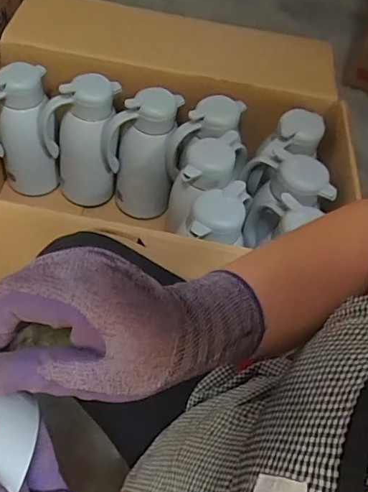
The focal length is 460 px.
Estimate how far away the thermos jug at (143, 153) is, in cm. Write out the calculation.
Edges: (153, 87), (131, 217)
Real size ≈ 29.6 cm
Size in pixels = √((153 − 131)² + (217 − 87)²) = 132 px
Depth = focal length × real size / size in pixels = 460 × 29.6 / 132 = 103.2 cm
